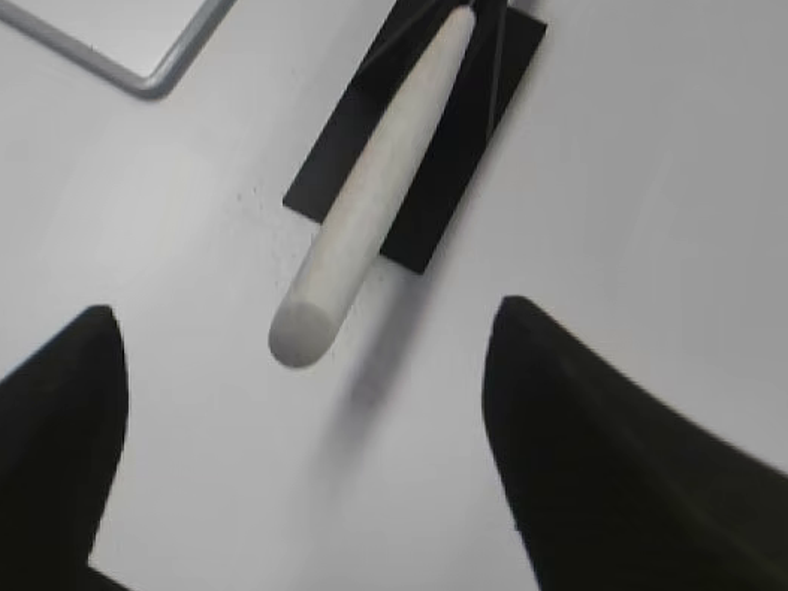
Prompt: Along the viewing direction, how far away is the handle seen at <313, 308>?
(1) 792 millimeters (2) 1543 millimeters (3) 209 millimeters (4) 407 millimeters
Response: 3

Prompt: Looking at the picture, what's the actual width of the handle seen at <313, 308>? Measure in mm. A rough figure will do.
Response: 19 millimeters.

